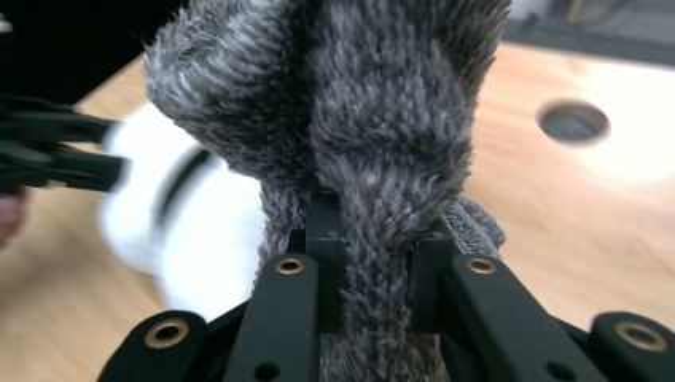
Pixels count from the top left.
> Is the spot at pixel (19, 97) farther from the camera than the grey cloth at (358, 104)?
yes
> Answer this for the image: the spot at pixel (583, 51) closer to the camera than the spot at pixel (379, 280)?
no
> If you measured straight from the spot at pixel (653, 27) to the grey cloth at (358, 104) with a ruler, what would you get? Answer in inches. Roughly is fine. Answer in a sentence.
The distance is about 66 inches.
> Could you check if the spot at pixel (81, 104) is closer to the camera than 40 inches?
yes
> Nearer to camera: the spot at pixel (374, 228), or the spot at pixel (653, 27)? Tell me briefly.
The spot at pixel (374, 228), I think.
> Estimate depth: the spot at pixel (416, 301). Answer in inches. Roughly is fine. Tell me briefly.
Somewhere near 3 inches.
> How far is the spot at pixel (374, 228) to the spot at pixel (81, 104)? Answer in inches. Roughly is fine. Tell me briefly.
22 inches
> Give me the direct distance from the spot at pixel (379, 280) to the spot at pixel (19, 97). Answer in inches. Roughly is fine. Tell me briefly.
~12 inches
